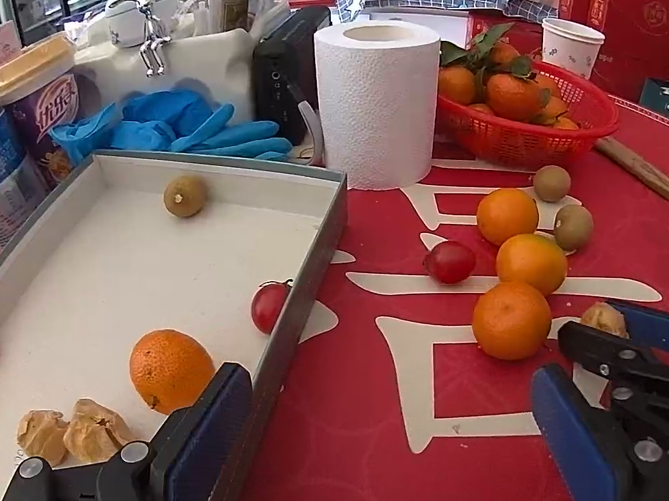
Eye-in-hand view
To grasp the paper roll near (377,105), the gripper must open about 74 mm.
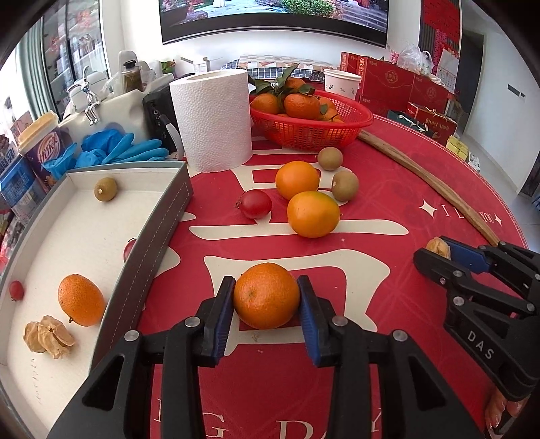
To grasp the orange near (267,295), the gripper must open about 34 mm.
